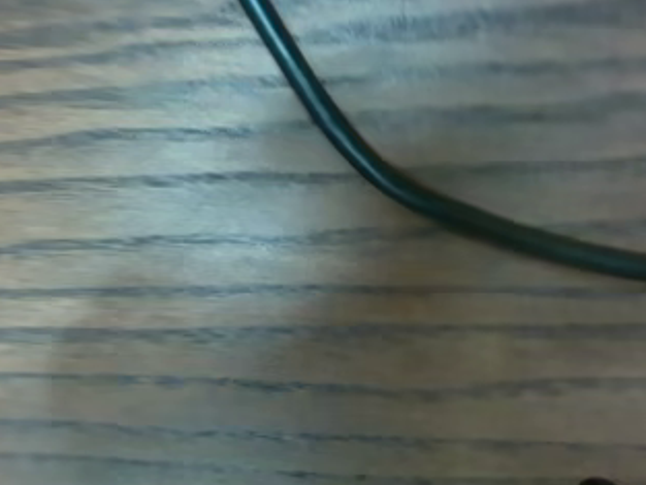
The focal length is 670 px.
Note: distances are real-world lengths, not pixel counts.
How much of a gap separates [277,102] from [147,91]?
25 millimetres

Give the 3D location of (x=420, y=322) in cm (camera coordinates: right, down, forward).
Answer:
(1.8, 1.5, 12.9)

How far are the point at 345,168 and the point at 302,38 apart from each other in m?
0.03

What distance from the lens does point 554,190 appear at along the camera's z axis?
0.13m

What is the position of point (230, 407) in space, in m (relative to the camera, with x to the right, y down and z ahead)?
(-0.019, 0.033, 0.132)

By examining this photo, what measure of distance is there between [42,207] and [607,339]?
0.362 ft

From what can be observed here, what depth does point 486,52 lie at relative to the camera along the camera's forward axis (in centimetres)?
12.3

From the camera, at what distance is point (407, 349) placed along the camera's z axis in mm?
130

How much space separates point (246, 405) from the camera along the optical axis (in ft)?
0.43

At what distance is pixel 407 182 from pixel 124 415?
2.86 inches

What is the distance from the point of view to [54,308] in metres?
0.13

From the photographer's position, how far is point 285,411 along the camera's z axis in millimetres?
132

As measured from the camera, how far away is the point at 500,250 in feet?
0.42

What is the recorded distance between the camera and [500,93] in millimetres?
124

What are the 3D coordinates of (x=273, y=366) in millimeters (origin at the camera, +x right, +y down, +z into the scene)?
(-10, 24, 131)

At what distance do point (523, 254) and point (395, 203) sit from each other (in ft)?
0.08

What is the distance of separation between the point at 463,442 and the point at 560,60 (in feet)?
0.24

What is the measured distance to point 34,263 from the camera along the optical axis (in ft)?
0.42
